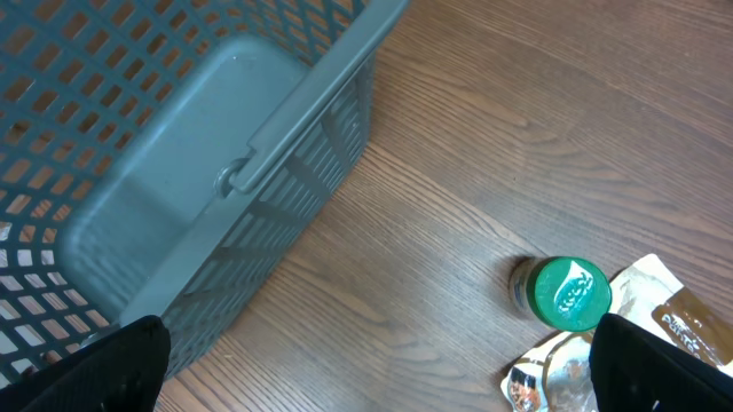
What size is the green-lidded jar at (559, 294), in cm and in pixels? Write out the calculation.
True size: about 9.5 cm
Edges: (510, 294), (611, 294)
Apparent size = 611 - 510 = 101 px
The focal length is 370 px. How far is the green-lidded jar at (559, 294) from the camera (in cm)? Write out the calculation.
Depth = focal length * true size / apparent size = 370 * 9.5 / 101 = 34.8 cm
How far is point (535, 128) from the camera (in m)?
0.437
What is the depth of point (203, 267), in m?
0.182
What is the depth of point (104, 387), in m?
0.074
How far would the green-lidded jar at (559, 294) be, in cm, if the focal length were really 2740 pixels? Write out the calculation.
Depth = focal length * true size / apparent size = 2740 * 9.5 / 101 = 257.7 cm
